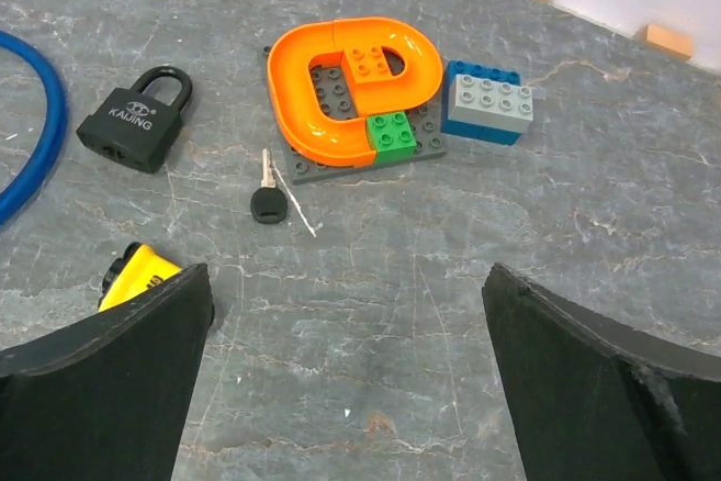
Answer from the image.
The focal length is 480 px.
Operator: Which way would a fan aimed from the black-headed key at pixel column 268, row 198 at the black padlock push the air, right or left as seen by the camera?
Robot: left
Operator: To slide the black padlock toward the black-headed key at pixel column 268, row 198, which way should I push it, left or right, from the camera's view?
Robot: right
